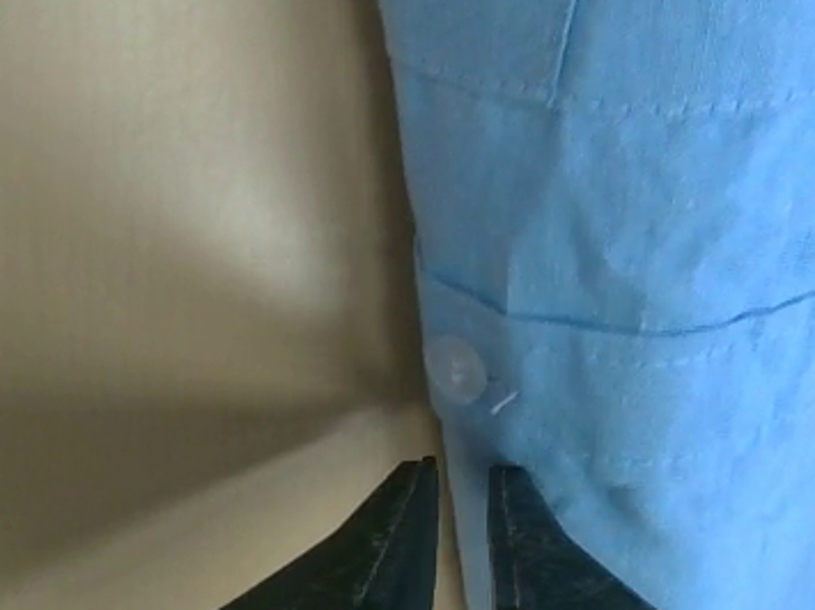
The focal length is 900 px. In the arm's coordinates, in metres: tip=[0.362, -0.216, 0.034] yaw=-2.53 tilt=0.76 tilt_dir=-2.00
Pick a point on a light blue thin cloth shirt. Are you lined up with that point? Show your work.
Light blue thin cloth shirt: at (772, 175)
Going straight down, the gripper lands at: (445, 468)
Offset right in the image ~ 0.049 m
Offset up in the image ~ 0.047 m
Image right, in the arm's axes = (cos(yaw), sin(yaw)) = (cos(-2.53), sin(-2.53)) = (-0.819, -0.574)
Image up, in the arm's axes = (-sin(yaw), cos(yaw)) = (0.574, -0.819)
Move = offset right * image right + offset up * image up = 0.049 * (-0.819, -0.574) + 0.047 * (0.574, -0.819) = (-0.013, -0.067) m
Target = tip + move = (0.362, -0.216) + (-0.013, -0.067) = (0.349, -0.283) m
Length of the move = sqrt((-0.013)**2 + (-0.067)**2) = 0.068 m
Lined up (within 0.02 m)? 0.068 >= 0.02, so no
